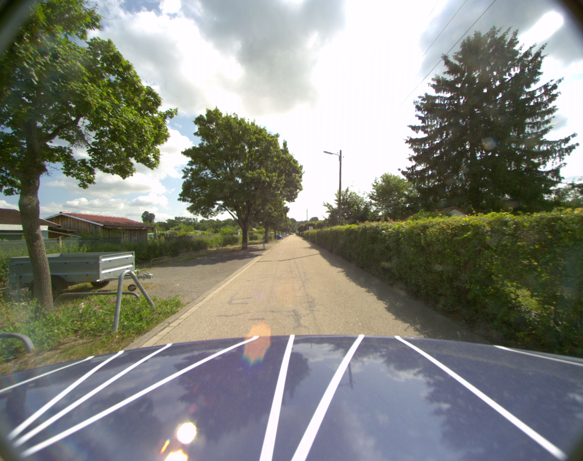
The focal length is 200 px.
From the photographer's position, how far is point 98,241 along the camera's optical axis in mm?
10249

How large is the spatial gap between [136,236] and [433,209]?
73.4 ft

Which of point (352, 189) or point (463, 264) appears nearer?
point (463, 264)

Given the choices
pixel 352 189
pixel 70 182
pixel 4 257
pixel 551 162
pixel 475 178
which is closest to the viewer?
pixel 70 182

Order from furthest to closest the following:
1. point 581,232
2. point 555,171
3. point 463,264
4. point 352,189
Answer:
1. point 352,189
2. point 555,171
3. point 463,264
4. point 581,232

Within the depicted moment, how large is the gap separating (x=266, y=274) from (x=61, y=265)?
5.55 metres

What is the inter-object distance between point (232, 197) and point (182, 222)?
49368 mm

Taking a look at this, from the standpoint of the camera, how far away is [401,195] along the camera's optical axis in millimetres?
18996

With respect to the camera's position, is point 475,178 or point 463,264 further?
point 475,178

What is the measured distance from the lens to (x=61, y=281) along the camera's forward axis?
4864mm

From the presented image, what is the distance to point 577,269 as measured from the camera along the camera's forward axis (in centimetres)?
195

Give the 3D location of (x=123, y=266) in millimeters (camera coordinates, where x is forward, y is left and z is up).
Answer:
(5722, 4727, -937)

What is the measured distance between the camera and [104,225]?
1250 cm

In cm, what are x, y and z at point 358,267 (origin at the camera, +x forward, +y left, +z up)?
(836, -270, -142)

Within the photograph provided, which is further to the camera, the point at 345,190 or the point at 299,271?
the point at 345,190

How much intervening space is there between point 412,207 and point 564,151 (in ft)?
29.0

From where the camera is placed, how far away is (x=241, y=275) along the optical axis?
8.13 meters

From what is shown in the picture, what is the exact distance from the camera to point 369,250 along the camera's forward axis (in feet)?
23.3

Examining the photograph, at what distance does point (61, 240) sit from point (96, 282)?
9087 millimetres

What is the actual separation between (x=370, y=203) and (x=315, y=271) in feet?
48.6

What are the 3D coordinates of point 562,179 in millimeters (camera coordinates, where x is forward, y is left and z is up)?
(12679, -16700, 3325)

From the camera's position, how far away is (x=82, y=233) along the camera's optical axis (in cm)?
1229

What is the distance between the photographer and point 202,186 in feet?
47.8
